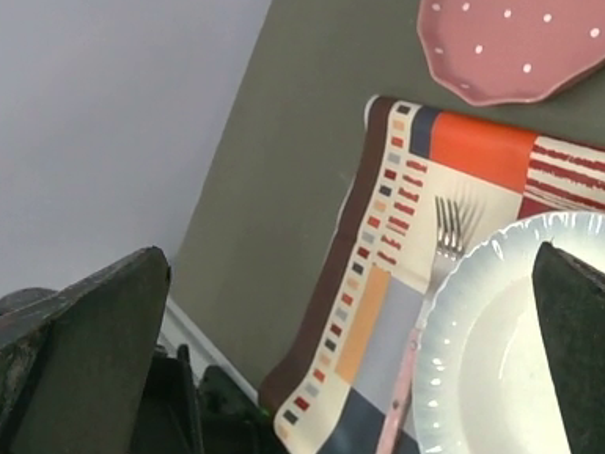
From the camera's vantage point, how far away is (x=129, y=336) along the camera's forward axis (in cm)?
13.1

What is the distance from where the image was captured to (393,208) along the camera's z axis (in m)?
0.504

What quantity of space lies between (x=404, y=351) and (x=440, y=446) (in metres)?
0.092

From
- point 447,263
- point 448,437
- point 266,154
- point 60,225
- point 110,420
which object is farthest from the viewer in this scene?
point 60,225

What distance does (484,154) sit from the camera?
1.416 feet

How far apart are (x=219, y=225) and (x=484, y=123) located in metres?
0.364

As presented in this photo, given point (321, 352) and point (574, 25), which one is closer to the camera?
point (574, 25)

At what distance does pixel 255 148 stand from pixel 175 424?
0.474 meters

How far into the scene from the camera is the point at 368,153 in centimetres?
53.5

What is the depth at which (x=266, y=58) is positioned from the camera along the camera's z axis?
701mm

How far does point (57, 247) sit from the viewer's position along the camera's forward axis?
0.741 m

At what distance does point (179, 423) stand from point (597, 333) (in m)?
0.173

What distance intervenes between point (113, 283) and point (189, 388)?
0.141 m

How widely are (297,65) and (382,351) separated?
323mm

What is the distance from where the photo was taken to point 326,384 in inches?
20.96

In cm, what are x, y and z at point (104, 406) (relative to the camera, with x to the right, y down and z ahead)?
(-3.6, 3.2, 11.9)

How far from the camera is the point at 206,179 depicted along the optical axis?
754 mm

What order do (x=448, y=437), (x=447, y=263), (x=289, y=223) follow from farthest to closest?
(x=289, y=223), (x=447, y=263), (x=448, y=437)

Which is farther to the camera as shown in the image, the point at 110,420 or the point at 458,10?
the point at 458,10

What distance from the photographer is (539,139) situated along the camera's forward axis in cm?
39.6

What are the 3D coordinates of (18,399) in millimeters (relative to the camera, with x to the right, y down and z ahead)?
(-39, 23, 90)

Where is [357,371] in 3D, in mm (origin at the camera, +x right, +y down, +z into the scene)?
(46, 116, 508)

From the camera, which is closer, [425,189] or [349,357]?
[425,189]
